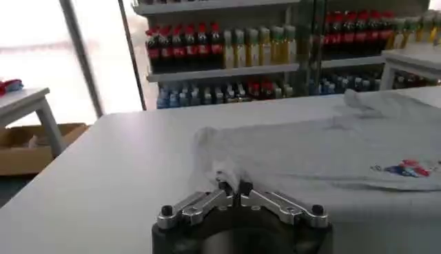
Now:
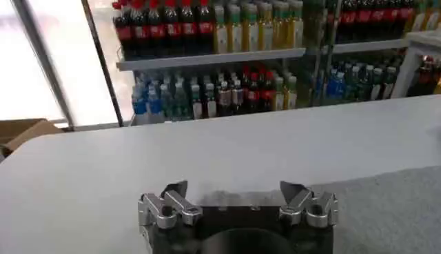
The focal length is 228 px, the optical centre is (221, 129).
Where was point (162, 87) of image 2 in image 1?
[181, 95]
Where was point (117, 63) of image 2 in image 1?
[147, 77]
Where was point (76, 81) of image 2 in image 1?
[110, 92]
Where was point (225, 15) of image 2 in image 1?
[232, 38]
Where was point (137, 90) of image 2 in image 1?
[161, 97]
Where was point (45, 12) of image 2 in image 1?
[91, 37]
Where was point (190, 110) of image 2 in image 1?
hidden
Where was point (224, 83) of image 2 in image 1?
[232, 93]
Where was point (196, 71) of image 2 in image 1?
[209, 83]
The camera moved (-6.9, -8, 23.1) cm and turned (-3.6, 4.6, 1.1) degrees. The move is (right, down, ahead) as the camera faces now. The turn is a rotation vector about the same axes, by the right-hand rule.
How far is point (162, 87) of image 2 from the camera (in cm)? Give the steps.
Match in image 1: (181, 95)
Lens distortion: small
Without the rotation = (181, 95) rotated by (3.6, -4.6, -1.1) degrees = (160, 80)
Shift in y = 80 - 87 = -7 px, too small to triangulate
Depth by eye ≈ 110.1 cm
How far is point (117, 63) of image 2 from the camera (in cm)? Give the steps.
Match in image 1: (147, 77)
Lens distortion: small
Without the rotation = (147, 77) rotated by (3.6, -4.6, -1.1) degrees = (124, 62)
Shift in x = 124 - 117 = 7 px, too small to triangulate
Depth by eye ≈ 102.7 cm
